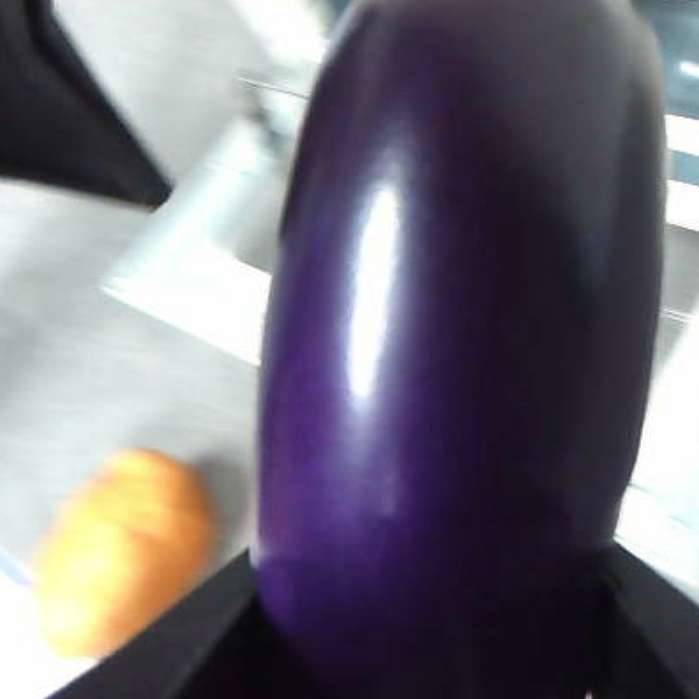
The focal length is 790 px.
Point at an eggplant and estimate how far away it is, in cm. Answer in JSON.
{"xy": [459, 323], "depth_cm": 7.6}
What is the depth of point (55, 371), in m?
0.45
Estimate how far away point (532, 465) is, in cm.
8.0
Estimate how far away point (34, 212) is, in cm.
51.4
